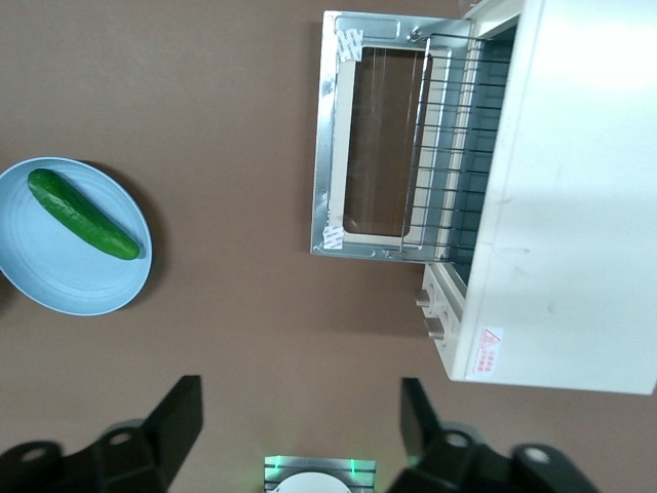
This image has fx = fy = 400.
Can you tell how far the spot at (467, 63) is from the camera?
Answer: 0.445m
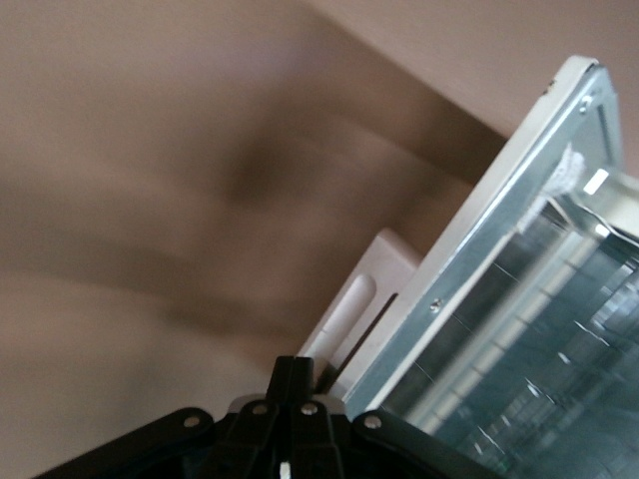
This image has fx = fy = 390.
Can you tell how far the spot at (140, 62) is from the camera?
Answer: 0.151m
